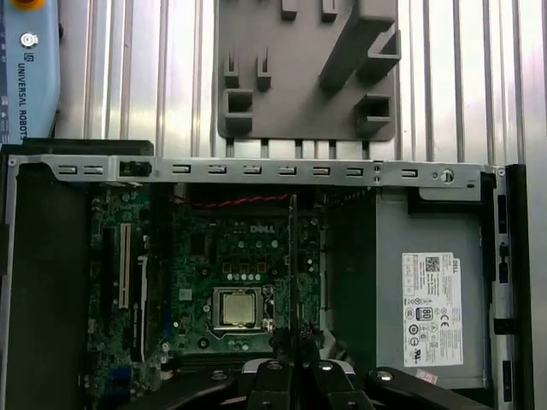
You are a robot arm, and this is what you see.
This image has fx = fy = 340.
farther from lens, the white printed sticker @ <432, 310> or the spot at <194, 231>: The spot at <194, 231>.
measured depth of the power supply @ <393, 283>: 23.3 centimeters.
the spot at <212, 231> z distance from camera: 36.6 centimeters.
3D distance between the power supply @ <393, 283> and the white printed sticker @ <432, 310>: 3.3 centimeters.
